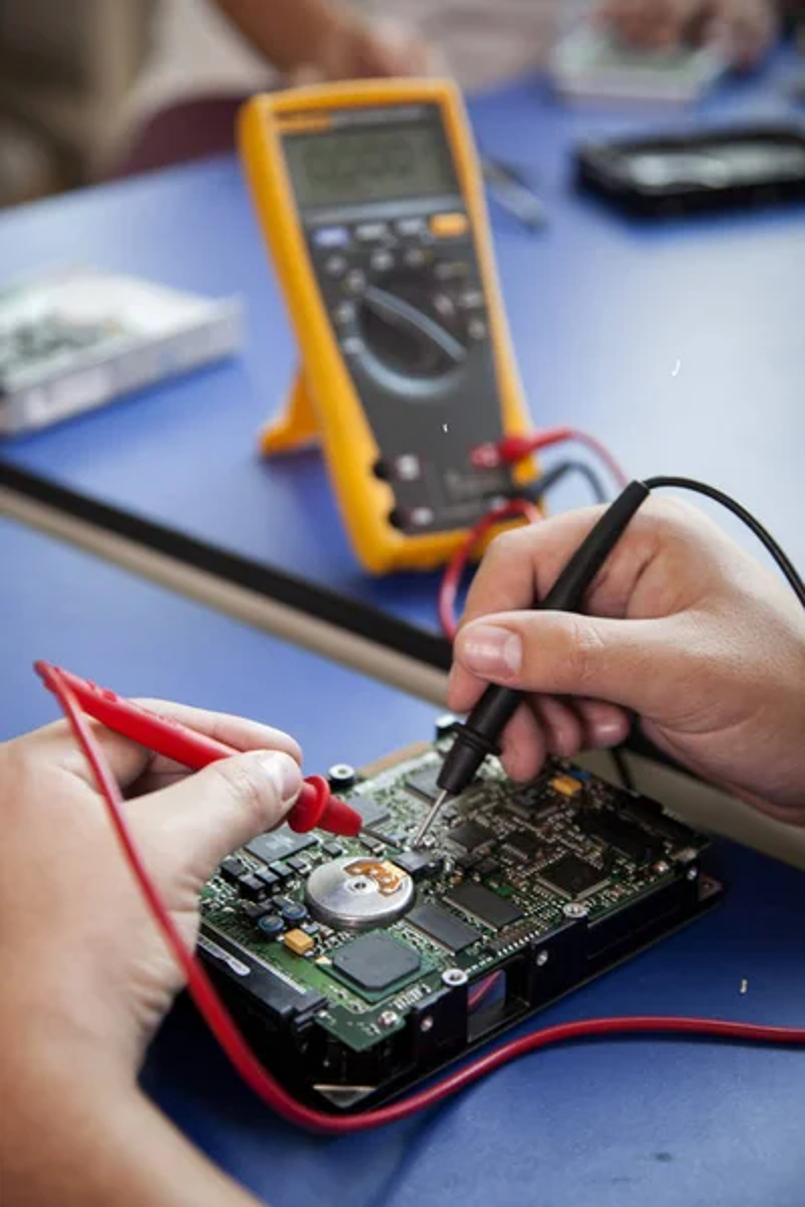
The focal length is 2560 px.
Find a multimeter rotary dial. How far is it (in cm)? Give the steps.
Location: (413, 324)
Endpoints: (365, 290), (461, 363)
Span in the image = sqrt((461 - 365)^2 + (363 - 290)^2) = 121 px
Real span: about 4.2 cm
Distance from the camera = focal length * real span / span in the image = 2560 * 4.2 / 121 = 88.9 cm
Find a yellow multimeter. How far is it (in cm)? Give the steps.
Location: (389, 306)
Endpoints: (349, 85), (433, 564)
Span in the image = sqrt((433 - 349)^2 + (564 - 85)^2) = 486 px
Real span: about 16.8 cm
Distance from the camera = focal length * real span / span in the image = 2560 * 16.8 / 486 = 88.5 cm
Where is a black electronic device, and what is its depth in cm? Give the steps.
Location: (437, 920)
Endpoints: (224, 992), (699, 835)
Span in the image = sqrt((699 - 224)^2 + (992 - 835)^2) = 500 px
Real span: about 12.7 cm
Distance from the camera = focal length * real span / span in the image = 2560 * 12.7 / 500 = 65.0 cm
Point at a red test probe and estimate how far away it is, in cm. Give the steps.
Location: (202, 751)
Endpoints: (37, 670), (359, 831)
Span in the image = sqrt((359 - 37)^2 + (831 - 670)^2) = 360 px
Real span: about 9.0 cm
Distance from the camera = focal length * real span / span in the image = 2560 * 9.0 / 360 = 64.0 cm
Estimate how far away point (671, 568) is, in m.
0.716
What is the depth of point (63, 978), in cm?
58.7
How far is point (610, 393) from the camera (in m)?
0.963
